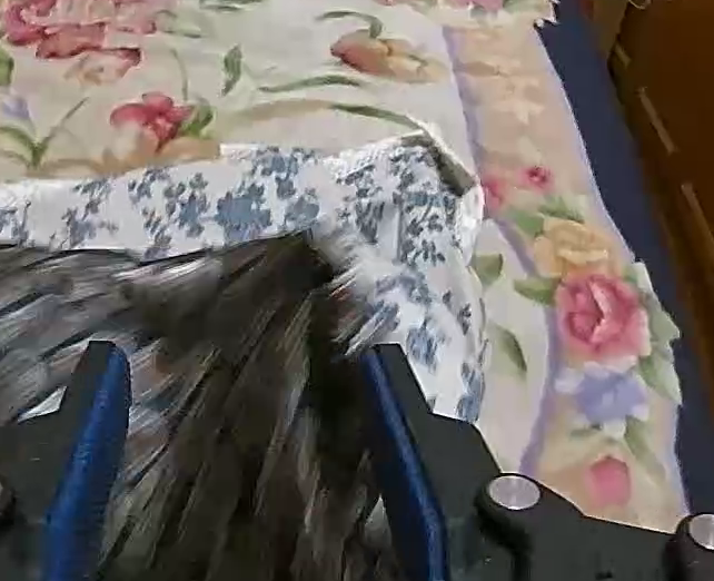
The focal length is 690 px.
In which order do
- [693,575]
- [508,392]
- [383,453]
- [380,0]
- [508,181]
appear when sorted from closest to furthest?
[693,575] → [383,453] → [508,392] → [508,181] → [380,0]

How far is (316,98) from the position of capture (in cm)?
86.7

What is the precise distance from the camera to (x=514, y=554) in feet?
0.251

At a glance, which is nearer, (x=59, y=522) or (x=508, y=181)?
(x=59, y=522)

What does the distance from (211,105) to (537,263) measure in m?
0.433

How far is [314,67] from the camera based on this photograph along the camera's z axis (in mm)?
909

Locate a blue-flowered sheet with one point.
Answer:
(250, 198)

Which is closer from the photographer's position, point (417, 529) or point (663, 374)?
point (417, 529)

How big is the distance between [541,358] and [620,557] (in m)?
0.530

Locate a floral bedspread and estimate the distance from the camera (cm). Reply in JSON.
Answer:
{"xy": [139, 53], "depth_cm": 87.0}

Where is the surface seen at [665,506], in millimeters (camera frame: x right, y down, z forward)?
(252, 178, 509)

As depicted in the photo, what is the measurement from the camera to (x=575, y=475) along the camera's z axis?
517 mm

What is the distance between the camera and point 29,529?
71mm

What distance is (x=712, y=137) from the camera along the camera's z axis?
138.3cm

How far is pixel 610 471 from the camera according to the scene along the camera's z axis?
20.59 inches

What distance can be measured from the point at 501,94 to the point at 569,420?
1.761 ft

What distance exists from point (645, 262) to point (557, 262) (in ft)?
0.364

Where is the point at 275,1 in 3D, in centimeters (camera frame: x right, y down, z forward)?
(-11.8, -44.1, 100.6)

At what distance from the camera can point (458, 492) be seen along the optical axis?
0.085m
